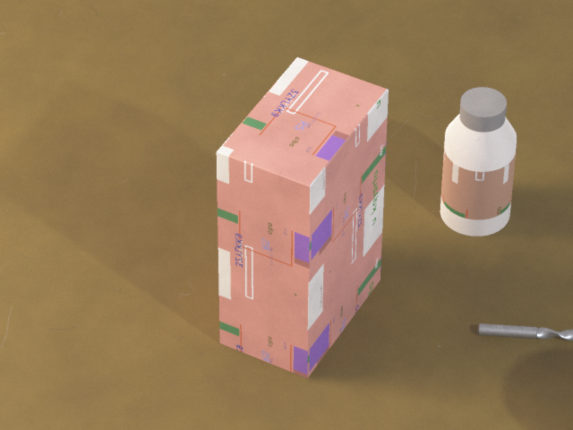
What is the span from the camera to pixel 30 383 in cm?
158.3

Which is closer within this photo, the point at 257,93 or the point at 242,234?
the point at 242,234

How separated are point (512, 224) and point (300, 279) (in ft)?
0.717

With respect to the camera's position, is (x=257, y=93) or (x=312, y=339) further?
(x=257, y=93)

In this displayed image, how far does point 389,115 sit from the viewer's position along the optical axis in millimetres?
1773

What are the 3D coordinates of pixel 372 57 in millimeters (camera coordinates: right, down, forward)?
(62, -114, 1818)

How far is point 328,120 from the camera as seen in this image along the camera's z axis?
4.975 feet

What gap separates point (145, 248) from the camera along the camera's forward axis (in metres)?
1.673

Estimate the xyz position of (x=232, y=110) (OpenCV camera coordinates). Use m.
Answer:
(-0.038, -0.074, 1.775)

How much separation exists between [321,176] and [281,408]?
16.8 cm

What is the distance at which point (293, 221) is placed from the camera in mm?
1501

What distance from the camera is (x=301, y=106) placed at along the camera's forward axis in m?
1.526

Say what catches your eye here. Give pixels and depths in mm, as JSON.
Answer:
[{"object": "bottle", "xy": [478, 165], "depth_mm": 1639}]

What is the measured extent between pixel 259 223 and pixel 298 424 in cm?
13.4

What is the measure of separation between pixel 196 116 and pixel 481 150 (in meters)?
0.235

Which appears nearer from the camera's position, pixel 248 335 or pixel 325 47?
pixel 248 335

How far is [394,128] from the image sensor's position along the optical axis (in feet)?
5.781

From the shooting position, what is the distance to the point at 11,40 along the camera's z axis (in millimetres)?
1831
